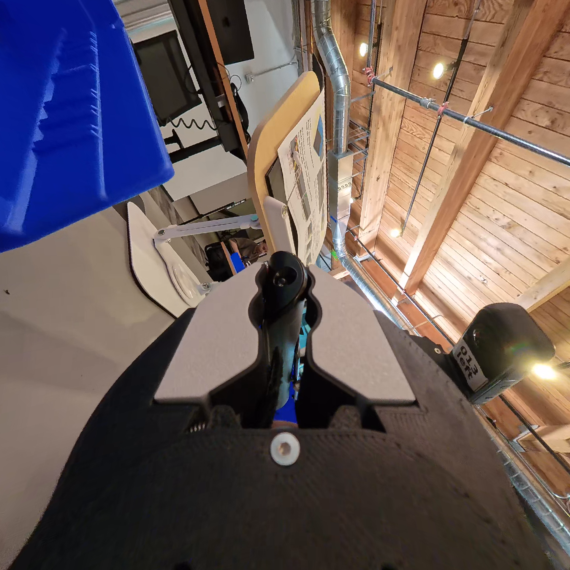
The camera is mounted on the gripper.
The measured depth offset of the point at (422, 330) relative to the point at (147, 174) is 4.2 metres.
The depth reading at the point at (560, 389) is 2.7 metres.
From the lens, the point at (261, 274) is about 0.1 metres away.
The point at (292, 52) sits 3.7 metres from the camera.
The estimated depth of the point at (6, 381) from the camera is 0.1 metres.
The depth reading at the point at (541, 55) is 1.7 metres.
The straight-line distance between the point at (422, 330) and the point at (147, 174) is 4.9 metres.
